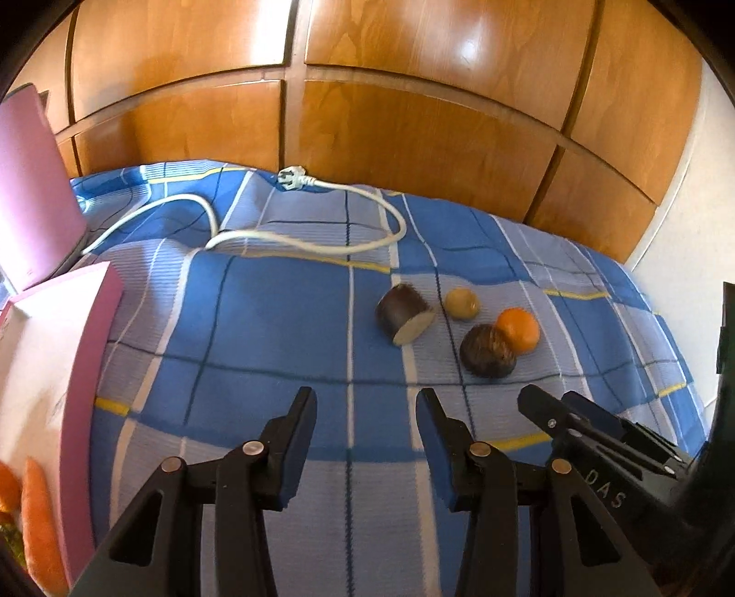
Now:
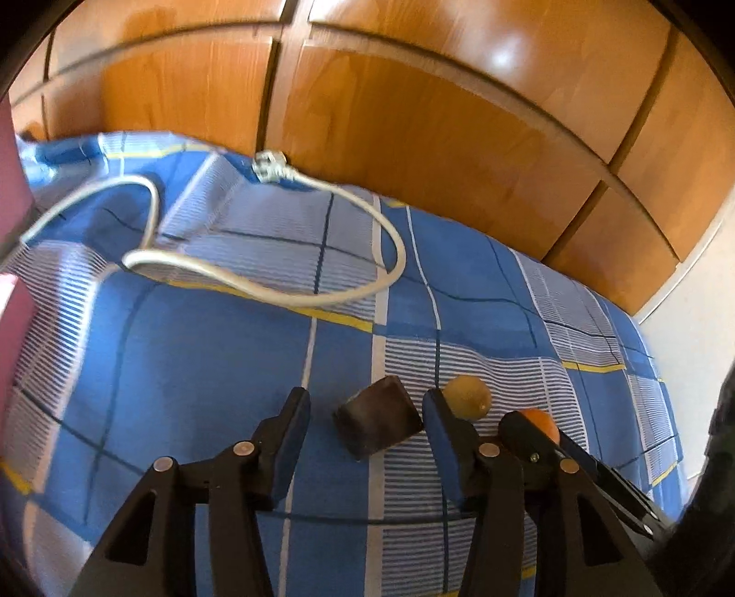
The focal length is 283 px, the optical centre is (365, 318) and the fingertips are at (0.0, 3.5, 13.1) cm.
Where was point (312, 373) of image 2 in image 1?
[355, 298]
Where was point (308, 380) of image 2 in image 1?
[353, 303]
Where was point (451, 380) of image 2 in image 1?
[449, 292]
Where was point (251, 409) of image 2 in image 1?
[317, 323]
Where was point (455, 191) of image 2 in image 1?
[438, 176]
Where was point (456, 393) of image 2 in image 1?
[454, 297]
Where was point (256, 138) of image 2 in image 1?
[278, 158]
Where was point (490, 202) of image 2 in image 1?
[468, 179]
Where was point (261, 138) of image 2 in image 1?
[281, 157]
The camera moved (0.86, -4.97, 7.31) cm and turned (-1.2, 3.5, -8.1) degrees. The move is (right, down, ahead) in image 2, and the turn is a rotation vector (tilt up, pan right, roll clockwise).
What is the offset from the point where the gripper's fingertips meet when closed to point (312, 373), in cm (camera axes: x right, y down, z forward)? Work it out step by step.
In image 1: (355, 298)
Lens distortion: small
Corrected for the turn = (355, 298) rotated by (1.2, -3.5, 8.1) degrees = (341, 290)
Disparity in y = 290 - 373 = -83 px
Pixels from centre = 290 - 318 = -28 px
Depth = (focal length · move down - pixels from centre · move ahead) / disparity = (283 · (-4.97) - (-28) · 7.31) / (-83) = (-1406.51 - (-204.68)) / (-83) = -1201.83 / (-83) = 14.5 cm
Right of the camera = (x - centre x) · depth / focal length = (312 - 365) · 14.5 / 283 = -2.7 cm
Down from the camera = (y - centre y) · depth / focal length = (373 - 318) · 14.5 / 283 = 2.8 cm
From the fingertips = (right, down, depth) - fingertips = (-2.7, 2.8, 14.5) - (0.0, 3.5, 13.1) = (-2.7, -0.7, 1.4) cm
Would the fingertips close on that exact spot? no
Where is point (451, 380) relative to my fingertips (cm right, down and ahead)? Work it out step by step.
In image 1: (449, 292)
Lens distortion: small
Corrected for the turn = (449, 292) rotated by (1.2, -3.5, 8.1) degrees = (434, 297)
Disparity in y = 297 - 380 = -83 px
Pixels from centre = 297 - 318 = -21 px
Depth = (focal length · move down - pixels from centre · move ahead) / disparity = (283 · (-4.97) - (-21) · 7.31) / (-83) = (-1406.51 - (-153.51)) / (-83) = -1253 / (-83) = 15.1 cm
Right of the camera ≈ 4.9 cm
Down from the camera ≈ 3.5 cm
From the fingertips = (right, down, depth) - fingertips = (4.9, 3.5, 15.1) - (0.0, 3.5, 13.1) = (4.9, 0.0, 2.0) cm
Would the fingertips close on that exact spot? no
